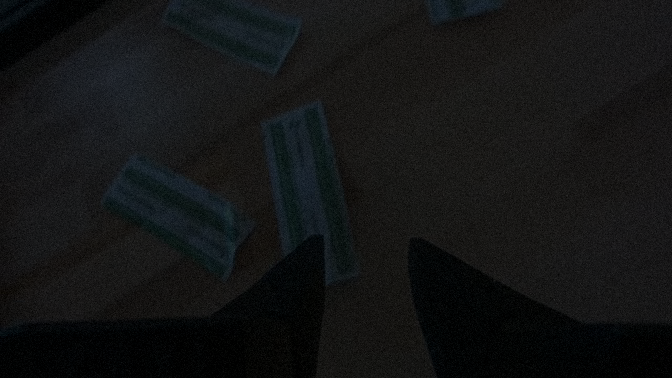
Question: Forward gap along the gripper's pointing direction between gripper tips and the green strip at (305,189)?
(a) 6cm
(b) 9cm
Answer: a

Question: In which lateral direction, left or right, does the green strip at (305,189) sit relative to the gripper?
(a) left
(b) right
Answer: a

